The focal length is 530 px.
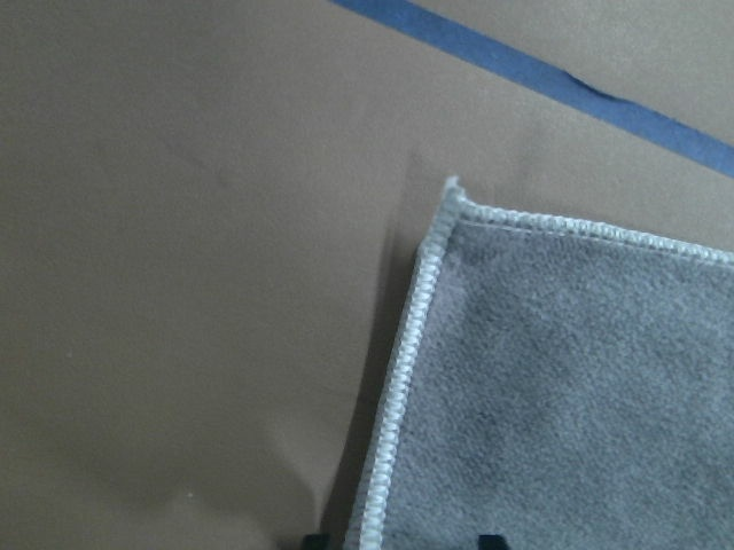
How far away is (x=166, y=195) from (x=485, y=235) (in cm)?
9.4

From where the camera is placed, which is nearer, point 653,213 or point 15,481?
point 15,481

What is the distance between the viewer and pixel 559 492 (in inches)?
6.50

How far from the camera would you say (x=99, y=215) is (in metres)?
0.151

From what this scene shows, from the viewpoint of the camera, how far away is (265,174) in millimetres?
158

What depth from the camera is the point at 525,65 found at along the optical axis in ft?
0.554

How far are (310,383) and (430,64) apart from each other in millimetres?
104

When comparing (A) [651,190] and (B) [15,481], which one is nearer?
(B) [15,481]

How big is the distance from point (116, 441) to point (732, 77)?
228mm

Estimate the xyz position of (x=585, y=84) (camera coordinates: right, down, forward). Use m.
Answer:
(0.070, -0.063, 0.172)

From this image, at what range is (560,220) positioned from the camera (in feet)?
0.529

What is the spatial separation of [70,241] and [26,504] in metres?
0.075

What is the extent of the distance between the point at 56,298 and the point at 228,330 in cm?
4.8

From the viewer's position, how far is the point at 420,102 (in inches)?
6.46

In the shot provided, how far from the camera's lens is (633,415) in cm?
16.9

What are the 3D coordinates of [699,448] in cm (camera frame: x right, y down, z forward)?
(10.8, 5.6, 17.3)

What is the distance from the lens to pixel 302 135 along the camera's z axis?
0.159 meters

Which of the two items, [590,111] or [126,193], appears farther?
[590,111]

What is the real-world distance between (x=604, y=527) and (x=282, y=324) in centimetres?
12.0

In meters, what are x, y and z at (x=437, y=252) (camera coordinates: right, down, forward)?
(0.021, -0.008, 0.158)

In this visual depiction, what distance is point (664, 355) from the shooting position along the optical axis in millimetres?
170
